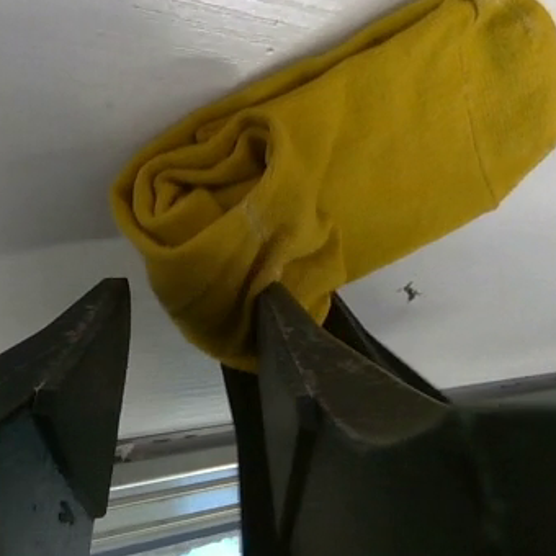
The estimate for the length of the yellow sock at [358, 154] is 11.7cm.
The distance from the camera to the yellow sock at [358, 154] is 15.7cm.
